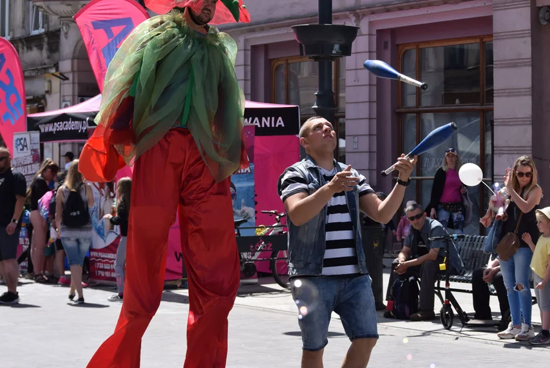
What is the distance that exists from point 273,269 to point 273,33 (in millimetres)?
7354

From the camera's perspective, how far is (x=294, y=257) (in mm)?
5545

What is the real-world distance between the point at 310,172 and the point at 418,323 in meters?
5.46

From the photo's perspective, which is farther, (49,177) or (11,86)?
(11,86)

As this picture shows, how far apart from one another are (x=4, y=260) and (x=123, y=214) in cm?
154

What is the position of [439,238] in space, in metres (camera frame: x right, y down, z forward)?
(1.59, 0.52, 10.57)

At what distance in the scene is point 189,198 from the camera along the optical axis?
574 cm

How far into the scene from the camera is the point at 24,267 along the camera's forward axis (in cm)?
1693

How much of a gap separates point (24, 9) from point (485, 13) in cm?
1724

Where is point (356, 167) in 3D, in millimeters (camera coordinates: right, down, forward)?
(1436, -284, 19338)

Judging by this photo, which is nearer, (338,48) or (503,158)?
(338,48)

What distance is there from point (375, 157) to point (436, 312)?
7409 mm

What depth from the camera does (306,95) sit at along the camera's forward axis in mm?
20584

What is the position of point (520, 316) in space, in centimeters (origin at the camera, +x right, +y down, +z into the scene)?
(217, 117, 965)

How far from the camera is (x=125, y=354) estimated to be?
19.0 feet

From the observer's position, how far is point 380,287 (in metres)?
11.7

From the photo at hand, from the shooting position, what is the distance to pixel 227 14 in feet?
20.1

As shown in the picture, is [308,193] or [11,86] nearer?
[308,193]

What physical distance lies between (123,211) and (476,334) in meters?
4.48

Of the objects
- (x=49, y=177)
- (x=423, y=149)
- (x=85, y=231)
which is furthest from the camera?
(x=49, y=177)

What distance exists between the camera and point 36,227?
15551 millimetres

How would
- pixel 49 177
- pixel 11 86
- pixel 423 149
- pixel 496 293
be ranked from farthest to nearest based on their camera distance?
pixel 11 86 → pixel 49 177 → pixel 496 293 → pixel 423 149

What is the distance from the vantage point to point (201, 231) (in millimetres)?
5699
